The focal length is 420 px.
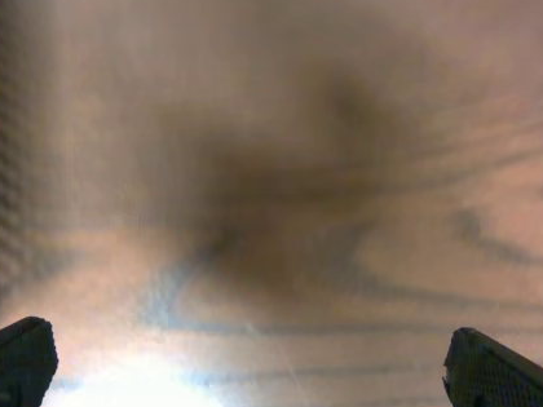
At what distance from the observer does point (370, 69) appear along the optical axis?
263mm

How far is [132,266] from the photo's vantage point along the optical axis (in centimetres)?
22.4

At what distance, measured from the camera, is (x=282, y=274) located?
0.750 feet

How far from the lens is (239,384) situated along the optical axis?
8.41 inches

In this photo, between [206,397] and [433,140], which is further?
[433,140]

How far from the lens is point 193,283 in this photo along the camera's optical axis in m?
0.224

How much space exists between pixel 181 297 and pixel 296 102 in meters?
0.132

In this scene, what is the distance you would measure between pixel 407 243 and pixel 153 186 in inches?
5.76

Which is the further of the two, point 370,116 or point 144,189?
point 370,116

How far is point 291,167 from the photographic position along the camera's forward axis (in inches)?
9.60

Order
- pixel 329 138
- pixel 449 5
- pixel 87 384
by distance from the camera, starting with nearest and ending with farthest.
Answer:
pixel 87 384, pixel 329 138, pixel 449 5

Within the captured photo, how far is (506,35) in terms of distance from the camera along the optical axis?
27.6cm

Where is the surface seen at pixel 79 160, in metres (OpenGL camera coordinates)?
(-0.111, 0.025, -0.235)

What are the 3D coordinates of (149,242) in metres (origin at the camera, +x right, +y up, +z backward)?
(-0.067, -0.021, -0.227)

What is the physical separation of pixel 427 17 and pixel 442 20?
10 mm

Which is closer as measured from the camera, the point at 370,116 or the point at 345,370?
the point at 345,370

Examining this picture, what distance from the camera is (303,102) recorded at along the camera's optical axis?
0.834 ft

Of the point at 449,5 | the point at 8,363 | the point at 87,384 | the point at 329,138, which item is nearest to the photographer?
the point at 8,363

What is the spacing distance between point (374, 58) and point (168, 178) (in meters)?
0.147

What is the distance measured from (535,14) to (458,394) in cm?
28.3

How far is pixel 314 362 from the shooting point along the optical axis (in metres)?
0.219

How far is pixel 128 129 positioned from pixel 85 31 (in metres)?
0.074

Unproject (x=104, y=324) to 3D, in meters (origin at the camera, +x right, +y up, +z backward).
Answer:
(-0.088, -0.064, -0.215)
